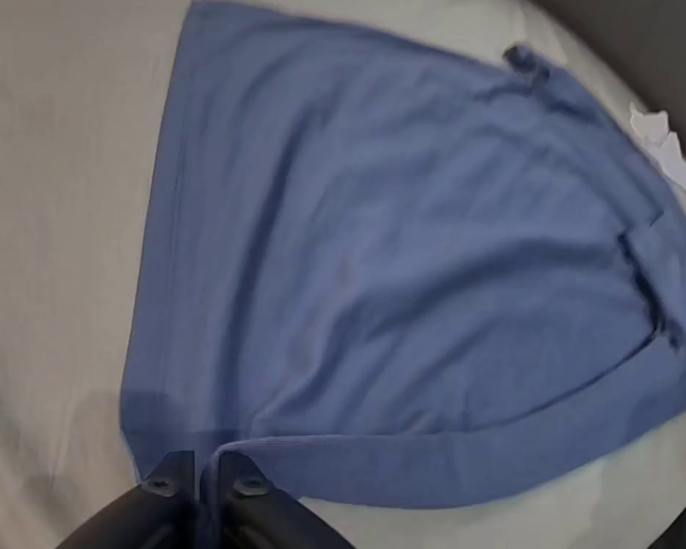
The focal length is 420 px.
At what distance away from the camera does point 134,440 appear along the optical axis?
0.169 m

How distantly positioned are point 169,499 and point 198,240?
0.587 ft

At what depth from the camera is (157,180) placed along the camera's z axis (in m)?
0.243

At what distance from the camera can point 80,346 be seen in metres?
0.178

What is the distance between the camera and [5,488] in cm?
13.3

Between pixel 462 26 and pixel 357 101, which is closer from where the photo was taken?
pixel 357 101

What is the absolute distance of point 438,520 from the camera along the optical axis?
206 millimetres

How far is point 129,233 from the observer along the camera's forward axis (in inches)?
8.58

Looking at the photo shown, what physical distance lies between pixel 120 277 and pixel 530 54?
0.625 meters

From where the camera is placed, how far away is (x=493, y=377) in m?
0.239

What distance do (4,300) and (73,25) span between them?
322mm

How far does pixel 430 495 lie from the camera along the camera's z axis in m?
0.197

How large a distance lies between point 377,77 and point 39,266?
0.350m

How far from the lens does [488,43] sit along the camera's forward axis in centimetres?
59.4

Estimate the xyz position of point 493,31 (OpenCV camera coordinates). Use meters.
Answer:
(0.296, -0.416, 0.653)

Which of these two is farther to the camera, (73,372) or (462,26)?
(462,26)

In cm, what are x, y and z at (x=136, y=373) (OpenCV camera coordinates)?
(-9.9, 5.1, 18.4)

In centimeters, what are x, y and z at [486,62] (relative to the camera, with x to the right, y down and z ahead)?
(21.8, -28.6, 53.2)

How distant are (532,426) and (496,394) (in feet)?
0.110

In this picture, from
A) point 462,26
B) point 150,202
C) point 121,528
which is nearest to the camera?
point 121,528

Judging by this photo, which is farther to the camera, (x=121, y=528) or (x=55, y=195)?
(x=55, y=195)

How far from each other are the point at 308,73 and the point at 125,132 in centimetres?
18.4

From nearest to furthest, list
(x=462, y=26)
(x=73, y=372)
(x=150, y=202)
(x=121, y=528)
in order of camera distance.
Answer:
1. (x=121, y=528)
2. (x=73, y=372)
3. (x=150, y=202)
4. (x=462, y=26)
